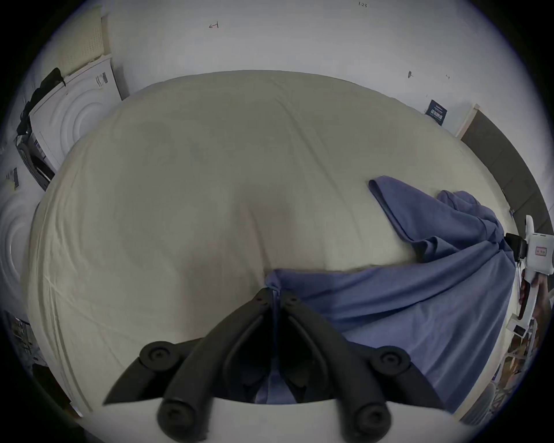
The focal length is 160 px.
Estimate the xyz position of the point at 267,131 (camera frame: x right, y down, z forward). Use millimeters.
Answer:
(-13, -122, 200)

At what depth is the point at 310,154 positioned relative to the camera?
196 mm

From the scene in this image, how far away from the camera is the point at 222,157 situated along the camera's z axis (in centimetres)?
18.1

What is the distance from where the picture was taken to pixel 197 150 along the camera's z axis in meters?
0.18

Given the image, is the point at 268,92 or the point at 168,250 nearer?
the point at 168,250

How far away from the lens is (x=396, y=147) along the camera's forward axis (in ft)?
0.76

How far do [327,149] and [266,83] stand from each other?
0.31m

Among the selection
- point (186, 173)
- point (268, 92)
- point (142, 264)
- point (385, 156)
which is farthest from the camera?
point (268, 92)

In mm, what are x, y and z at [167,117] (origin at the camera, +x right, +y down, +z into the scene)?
(-202, -191, 214)

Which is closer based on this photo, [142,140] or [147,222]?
[147,222]

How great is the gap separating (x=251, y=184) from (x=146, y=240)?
0.13 metres

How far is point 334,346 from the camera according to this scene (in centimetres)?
5.1

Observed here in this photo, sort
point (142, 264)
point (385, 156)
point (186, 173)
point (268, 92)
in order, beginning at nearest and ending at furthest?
point (142, 264), point (186, 173), point (385, 156), point (268, 92)

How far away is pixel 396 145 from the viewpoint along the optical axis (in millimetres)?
232

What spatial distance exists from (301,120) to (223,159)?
0.13 m

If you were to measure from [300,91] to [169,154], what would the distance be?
0.32 meters

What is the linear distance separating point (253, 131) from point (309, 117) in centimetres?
9.6

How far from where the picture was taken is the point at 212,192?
16.7cm

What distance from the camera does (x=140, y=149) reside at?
174 millimetres

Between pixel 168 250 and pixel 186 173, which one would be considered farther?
pixel 186 173

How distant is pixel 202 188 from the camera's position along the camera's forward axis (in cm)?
16.7

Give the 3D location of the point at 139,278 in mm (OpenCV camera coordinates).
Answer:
(-143, 59, 124)

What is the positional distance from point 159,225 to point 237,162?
0.372 feet
